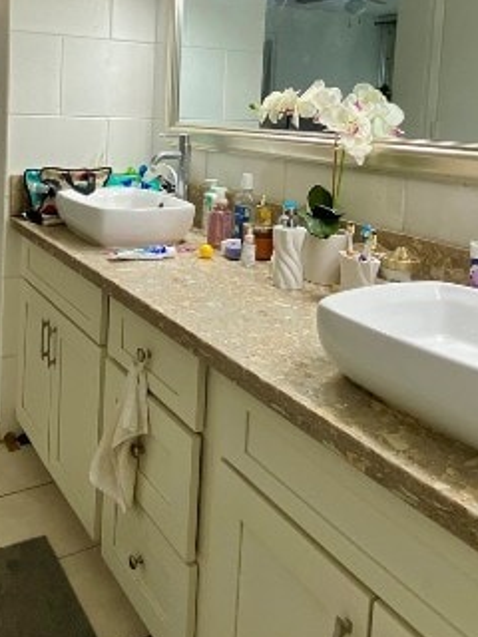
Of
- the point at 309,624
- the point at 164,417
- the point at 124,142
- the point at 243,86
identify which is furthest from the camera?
the point at 124,142

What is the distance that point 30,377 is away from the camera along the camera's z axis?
196 centimetres

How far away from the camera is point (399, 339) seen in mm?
808

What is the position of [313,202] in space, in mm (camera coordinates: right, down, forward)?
(165, -280, 1369)

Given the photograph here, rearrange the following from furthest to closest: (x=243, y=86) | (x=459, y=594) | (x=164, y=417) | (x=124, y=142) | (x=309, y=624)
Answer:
(x=124, y=142) → (x=243, y=86) → (x=164, y=417) → (x=309, y=624) → (x=459, y=594)

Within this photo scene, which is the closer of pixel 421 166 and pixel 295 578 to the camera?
pixel 295 578

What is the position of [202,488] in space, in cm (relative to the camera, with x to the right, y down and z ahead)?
(-8, 28, 120)

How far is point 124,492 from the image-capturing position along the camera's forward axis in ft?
4.56

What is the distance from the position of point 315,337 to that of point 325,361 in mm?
109

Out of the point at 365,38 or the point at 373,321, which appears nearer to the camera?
the point at 373,321

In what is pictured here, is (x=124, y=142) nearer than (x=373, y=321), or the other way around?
(x=373, y=321)

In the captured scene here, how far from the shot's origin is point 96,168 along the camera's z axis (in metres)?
2.01

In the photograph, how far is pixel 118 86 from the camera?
1.99m

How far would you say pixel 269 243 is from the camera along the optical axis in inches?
63.1

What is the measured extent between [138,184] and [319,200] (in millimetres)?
792

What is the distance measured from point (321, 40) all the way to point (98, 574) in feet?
5.03

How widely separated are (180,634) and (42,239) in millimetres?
984

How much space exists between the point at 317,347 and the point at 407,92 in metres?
0.66

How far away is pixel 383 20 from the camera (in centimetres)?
135

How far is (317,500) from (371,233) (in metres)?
0.67

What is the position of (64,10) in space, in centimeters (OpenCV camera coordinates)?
(-59, -105, 175)

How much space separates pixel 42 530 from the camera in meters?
1.83

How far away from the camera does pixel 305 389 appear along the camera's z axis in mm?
920
